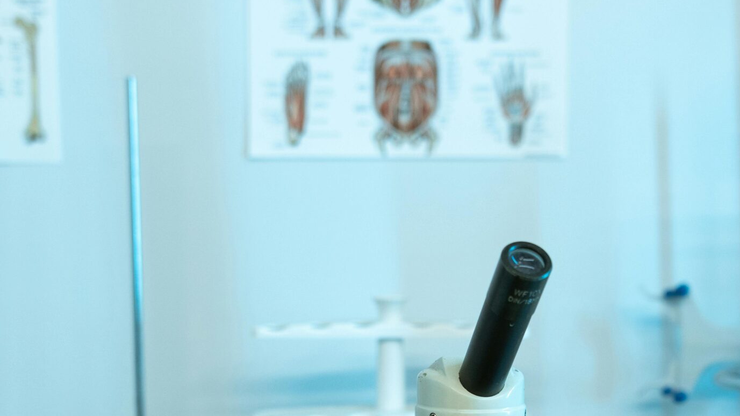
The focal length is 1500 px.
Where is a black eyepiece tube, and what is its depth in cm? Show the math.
Position in the image: (503, 318)
Opposite edges: (475, 394), (532, 245)
Size in pixels = √((532 - 475)² + (394 - 245)²) = 160 px
Actual size ≈ 8.6 cm
Depth = focal length · actual size / size in pixels = 1500 · 8.6 / 160 = 80.6 cm
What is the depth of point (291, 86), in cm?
124.9
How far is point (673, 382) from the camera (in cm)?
128.1
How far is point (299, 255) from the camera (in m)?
1.265
